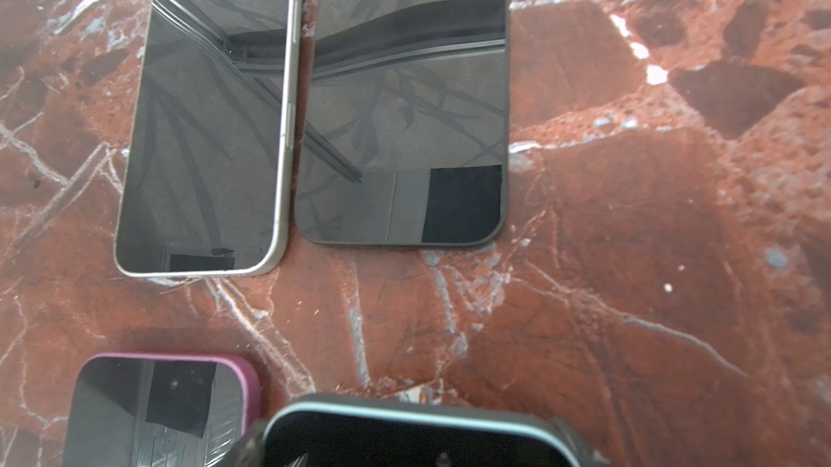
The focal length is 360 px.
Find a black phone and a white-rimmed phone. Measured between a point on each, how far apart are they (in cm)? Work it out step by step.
Black phone: at (411, 80), depth ≈ 12.2 cm
White-rimmed phone: at (215, 97), depth ≈ 14.1 cm
Offset across the image ≈ 7.7 cm
Depth offset = 14.1 − 12.2 = 1.9 cm
Distance = √(offset across the image² + depth offset²) = √(7.7² + 1.9²) = 7.9 cm
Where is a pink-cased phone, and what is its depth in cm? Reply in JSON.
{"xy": [155, 440], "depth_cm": 11.5}
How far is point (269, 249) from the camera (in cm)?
12.1
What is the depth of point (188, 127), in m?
0.14
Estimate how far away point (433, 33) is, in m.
0.12
